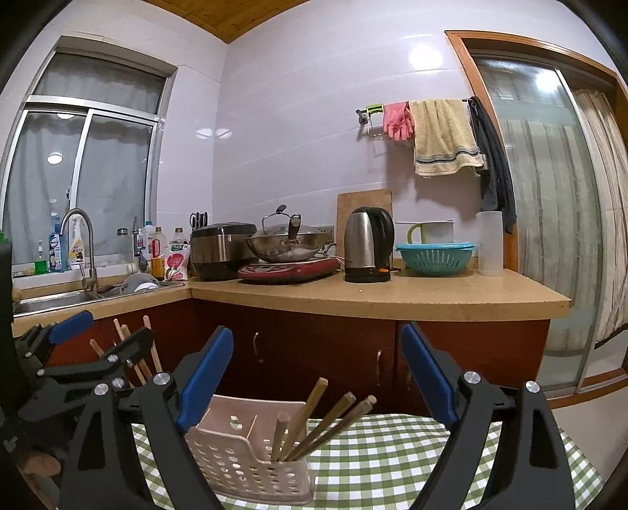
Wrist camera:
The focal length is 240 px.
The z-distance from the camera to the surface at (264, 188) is 134 cm.
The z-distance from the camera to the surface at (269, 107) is 128 cm.
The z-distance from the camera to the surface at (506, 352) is 37 cm.
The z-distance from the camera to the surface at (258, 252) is 90 cm.
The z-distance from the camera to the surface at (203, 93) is 138 cm.
